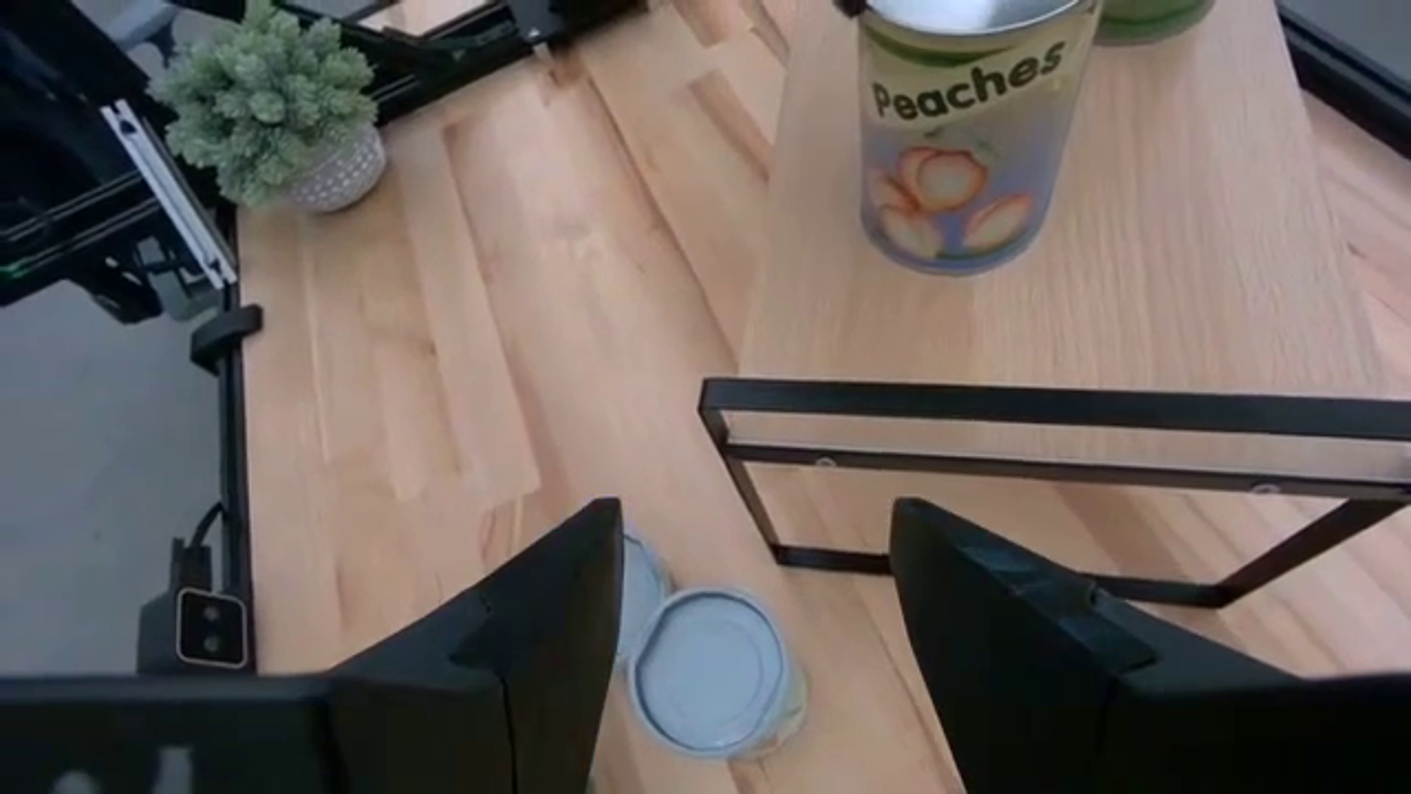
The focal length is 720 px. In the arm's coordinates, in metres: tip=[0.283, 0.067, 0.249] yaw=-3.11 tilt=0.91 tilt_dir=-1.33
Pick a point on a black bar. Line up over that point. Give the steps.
Black bar: pixel (1246, 415)
Going straight down, the gripper lands at: (867, 716)
Error right in the picture: about 0.112 m
Error up in the picture: about 0.050 m
Picture right, in the arm's axes = (cos(yaw), sin(yaw)) = (cos(-3.11), sin(-3.11)) = (-1.000, -0.032)
Picture up, in the arm's axes = (-sin(yaw), cos(yaw)) = (0.032, -1.000)
Move = error right * picture right + error up * picture up = 0.112 * (-1.000, -0.032) + 0.050 * (0.032, -1.000) = (-0.110, -0.054) m
Target = tip + move = (0.283, 0.067) + (-0.110, -0.054) = (0.173, 0.013) m
Length of the move = sqrt((-0.110)^2 + (-0.054)^2) = 0.123 m
Lined up already (within 0.02 m)? 0.123 >= 0.02, so no
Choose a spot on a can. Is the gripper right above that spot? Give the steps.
Can: pixel (966, 62)
Going straight down, the gripper lands at: (867, 716)
Error right in the picture: about 0.054 m
Error up in the picture: about 0.132 m
Picture right, in the arm's axes = (cos(yaw), sin(yaw)) = (cos(-3.11), sin(-3.11)) = (-1.000, -0.032)
Picture up, in the arm's axes = (-sin(yaw), cos(yaw)) = (0.032, -1.000)
Move = error right * picture right + error up * picture up = 0.054 * (-1.000, -0.032) + 0.132 * (0.032, -1.000) = (-0.050, -0.134) m
Target = tip + move = (0.283, 0.067) + (-0.050, -0.134) = (0.233, -0.067) m
Length of the move = sqrt((-0.050)^2 + (-0.134)^2) = 0.143 m
Lined up (within 0.02 m)? 0.143 >= 0.02, so no
